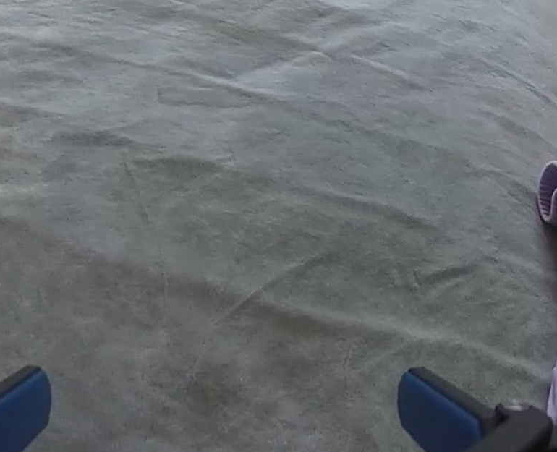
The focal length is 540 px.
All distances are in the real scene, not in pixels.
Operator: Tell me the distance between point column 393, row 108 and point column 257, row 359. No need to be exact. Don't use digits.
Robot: one hundred seventy-four millimetres
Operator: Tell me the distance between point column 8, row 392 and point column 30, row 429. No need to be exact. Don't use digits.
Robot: fourteen millimetres
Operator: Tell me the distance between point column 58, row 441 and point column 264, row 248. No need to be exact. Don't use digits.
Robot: one hundred ten millimetres
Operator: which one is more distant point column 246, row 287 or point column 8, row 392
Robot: point column 246, row 287
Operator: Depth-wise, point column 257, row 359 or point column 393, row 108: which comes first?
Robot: point column 257, row 359
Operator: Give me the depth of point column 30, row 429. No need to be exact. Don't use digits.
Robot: one hundred sixteen millimetres
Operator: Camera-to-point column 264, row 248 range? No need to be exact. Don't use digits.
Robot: two hundred twenty millimetres
